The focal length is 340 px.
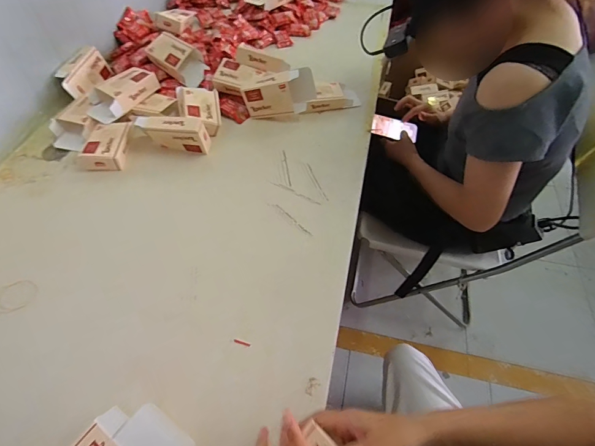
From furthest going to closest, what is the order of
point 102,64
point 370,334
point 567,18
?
point 370,334 > point 102,64 > point 567,18

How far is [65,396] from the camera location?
43.4 cm

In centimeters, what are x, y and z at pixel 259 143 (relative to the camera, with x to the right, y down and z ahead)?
(-7.7, -16.4, 70.4)

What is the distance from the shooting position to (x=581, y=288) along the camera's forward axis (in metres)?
1.29

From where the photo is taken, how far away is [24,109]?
70.2cm

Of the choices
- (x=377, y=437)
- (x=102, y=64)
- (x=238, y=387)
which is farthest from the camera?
(x=102, y=64)

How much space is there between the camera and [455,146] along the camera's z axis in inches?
29.48

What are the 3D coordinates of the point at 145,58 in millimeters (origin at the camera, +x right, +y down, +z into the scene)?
(-366, -395, 825)

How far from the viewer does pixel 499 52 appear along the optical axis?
2.427ft

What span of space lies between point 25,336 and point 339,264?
0.45 meters

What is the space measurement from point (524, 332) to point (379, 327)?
593 millimetres

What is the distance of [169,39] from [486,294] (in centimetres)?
139.7

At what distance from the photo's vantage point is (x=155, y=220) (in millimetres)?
587

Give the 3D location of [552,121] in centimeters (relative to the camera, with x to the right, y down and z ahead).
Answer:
(42.6, -16.9, 57.3)

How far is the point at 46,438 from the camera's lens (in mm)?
403

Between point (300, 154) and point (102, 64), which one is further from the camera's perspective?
point (102, 64)

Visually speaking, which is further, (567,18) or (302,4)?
(302,4)

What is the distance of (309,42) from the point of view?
95.0 centimetres

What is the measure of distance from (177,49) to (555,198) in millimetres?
1542

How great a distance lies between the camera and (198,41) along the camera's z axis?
2.987ft

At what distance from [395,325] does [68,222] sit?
102.2 cm

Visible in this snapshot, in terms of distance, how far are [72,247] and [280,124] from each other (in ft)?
1.49

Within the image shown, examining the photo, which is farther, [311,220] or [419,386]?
[419,386]
